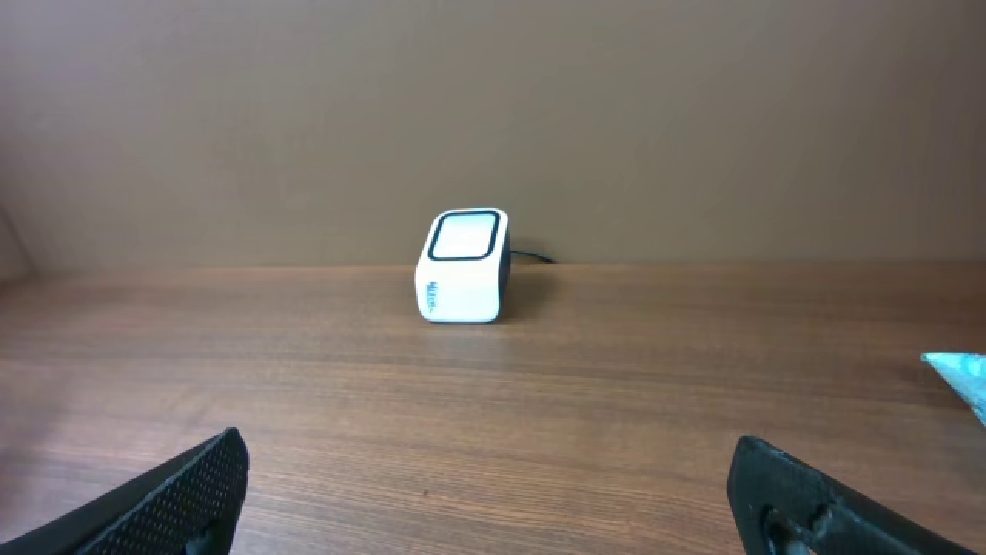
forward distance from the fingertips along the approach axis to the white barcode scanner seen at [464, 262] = 40.3 cm
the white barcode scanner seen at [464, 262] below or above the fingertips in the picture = above
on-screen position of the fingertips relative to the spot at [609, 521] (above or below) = above
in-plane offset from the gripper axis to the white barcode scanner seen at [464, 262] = left 2.7 cm / down 13.1 cm
